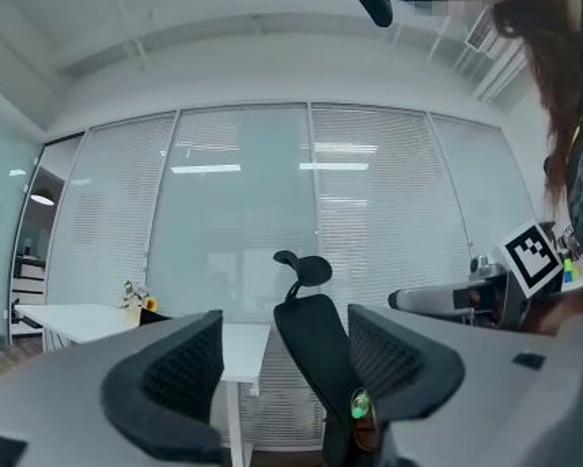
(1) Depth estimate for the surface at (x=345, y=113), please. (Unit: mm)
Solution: Looks like 1405 millimetres.
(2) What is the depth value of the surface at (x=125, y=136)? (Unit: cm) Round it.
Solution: Roughly 136 centimetres from the viewpoint.
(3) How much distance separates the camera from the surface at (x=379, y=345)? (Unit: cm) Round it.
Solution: 8 centimetres.
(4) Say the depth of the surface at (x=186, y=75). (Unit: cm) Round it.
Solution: The depth is 148 centimetres.
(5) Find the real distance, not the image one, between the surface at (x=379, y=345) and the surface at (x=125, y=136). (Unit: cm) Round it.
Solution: About 215 centimetres, straight-line.
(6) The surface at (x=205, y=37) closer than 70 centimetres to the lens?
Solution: No.
